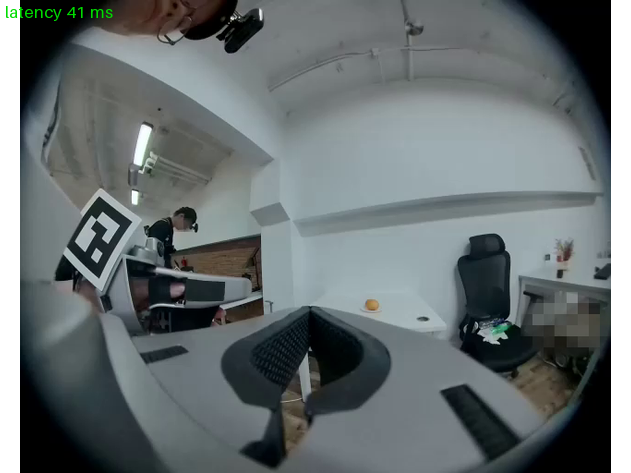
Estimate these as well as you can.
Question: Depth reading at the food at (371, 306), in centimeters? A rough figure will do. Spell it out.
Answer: Seventy-five centimetres

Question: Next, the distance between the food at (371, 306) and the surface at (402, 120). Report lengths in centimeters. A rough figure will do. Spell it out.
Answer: One hundred sixty-one centimetres

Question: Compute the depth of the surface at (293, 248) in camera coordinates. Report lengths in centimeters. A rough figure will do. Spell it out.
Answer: One hundred twenty-eight centimetres

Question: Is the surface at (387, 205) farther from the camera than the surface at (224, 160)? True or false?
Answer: False

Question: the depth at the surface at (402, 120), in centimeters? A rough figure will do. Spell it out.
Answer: Ninety-seven centimetres

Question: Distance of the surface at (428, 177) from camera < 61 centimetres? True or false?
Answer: False

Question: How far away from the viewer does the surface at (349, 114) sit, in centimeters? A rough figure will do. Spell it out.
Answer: One hundred twenty centimetres

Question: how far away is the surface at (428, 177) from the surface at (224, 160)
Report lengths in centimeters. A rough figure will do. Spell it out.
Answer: Three hundred ten centimetres

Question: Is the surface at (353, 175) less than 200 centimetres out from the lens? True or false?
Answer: True

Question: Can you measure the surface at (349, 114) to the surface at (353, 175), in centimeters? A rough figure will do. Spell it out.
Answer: Eighty-one centimetres

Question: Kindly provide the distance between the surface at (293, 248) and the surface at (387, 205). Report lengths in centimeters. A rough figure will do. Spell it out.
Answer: Eighty-nine centimetres

